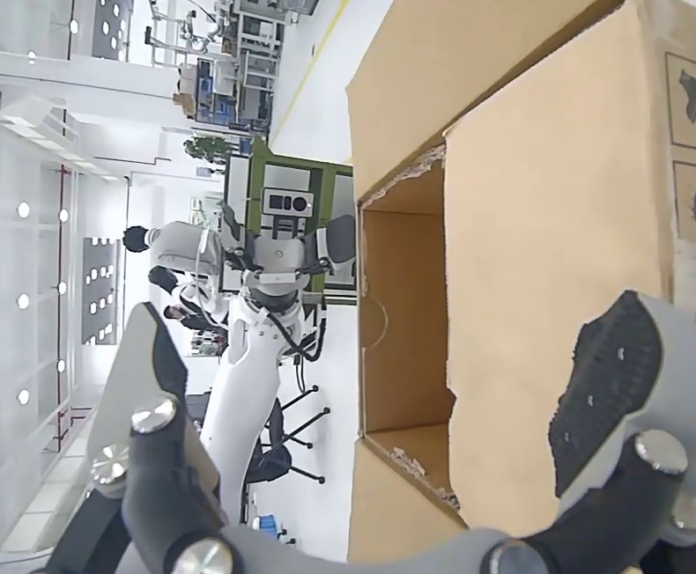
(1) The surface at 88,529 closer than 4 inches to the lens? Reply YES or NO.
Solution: YES
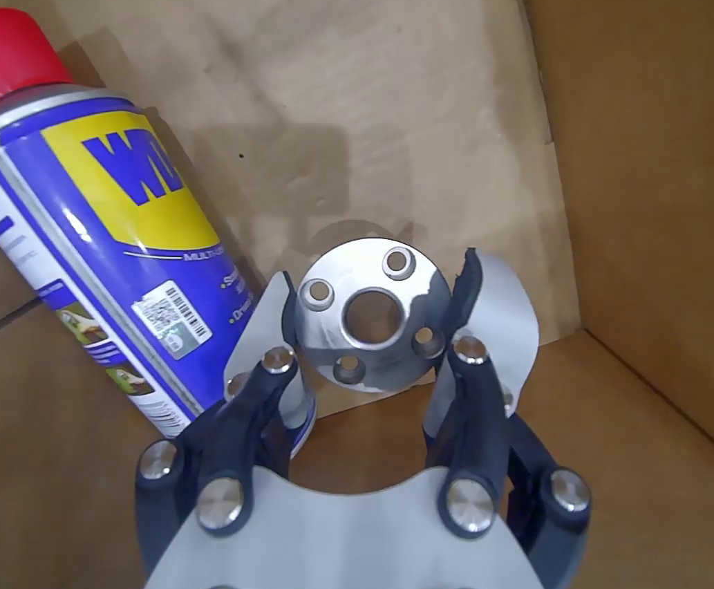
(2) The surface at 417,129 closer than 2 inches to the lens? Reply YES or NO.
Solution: NO
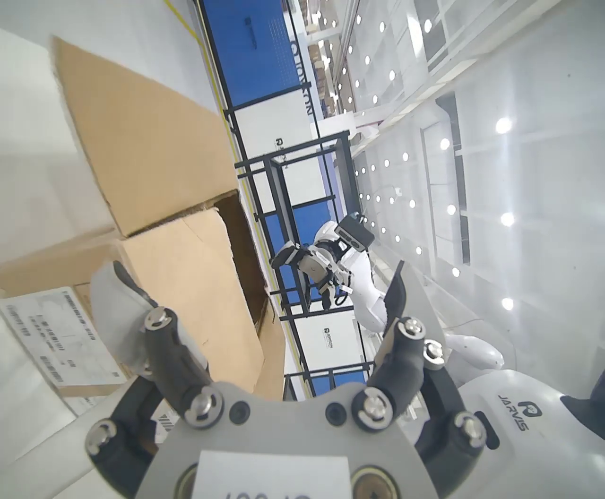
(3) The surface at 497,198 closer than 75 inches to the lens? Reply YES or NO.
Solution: NO
